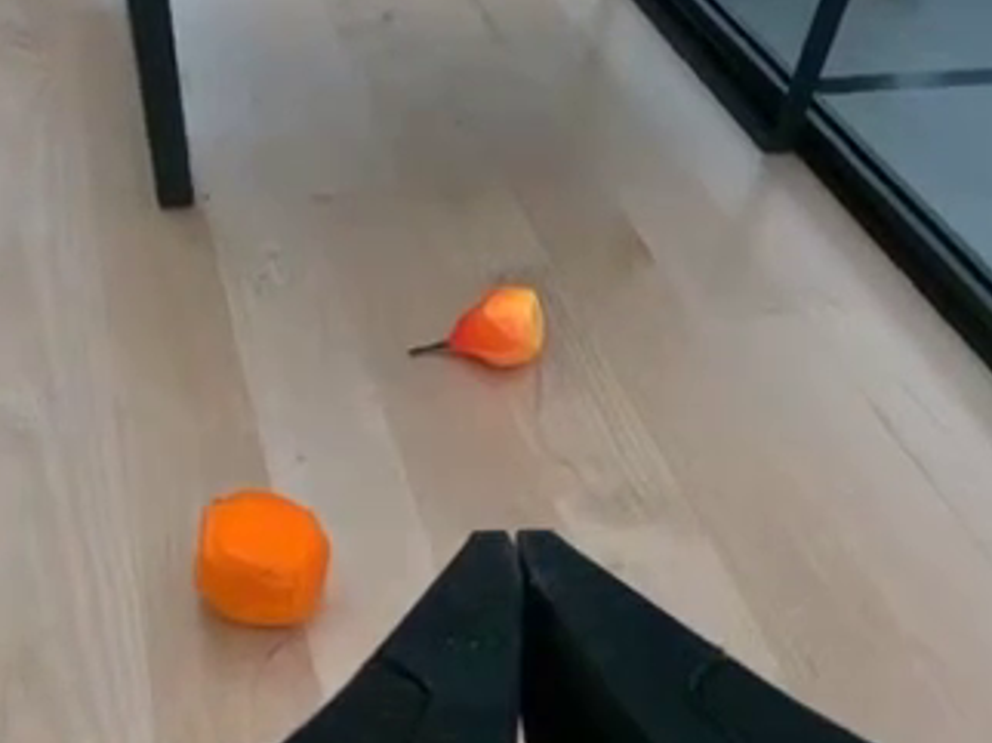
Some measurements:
What's the grasp width for the orange ball seen at (266, 547)? -> 3.7 cm.
What distance is the orange ball seen at (266, 547) from the camera at? -> 28.6 cm.
